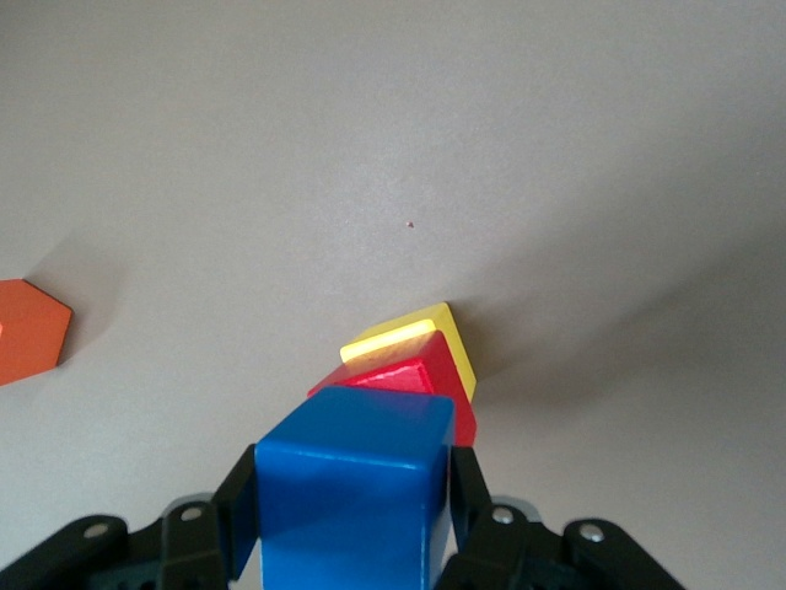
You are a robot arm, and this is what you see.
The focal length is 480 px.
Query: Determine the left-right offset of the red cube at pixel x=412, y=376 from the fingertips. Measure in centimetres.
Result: Close to 1.7 cm to the right.
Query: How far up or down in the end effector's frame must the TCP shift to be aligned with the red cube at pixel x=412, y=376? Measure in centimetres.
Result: The up/down move of the end effector in its own frame that lines it up with the red cube at pixel x=412, y=376 is 2.9 cm up.
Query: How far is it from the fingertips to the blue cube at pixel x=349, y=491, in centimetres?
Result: About 3.7 cm from the blue cube at pixel x=349, y=491.
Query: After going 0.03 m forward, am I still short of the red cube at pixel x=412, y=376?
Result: No
